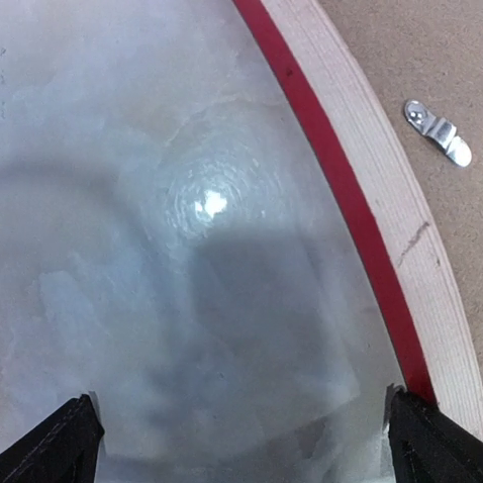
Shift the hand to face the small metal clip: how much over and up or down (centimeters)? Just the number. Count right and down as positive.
(6.1, -7.7)
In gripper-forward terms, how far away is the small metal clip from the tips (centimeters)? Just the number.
3.8
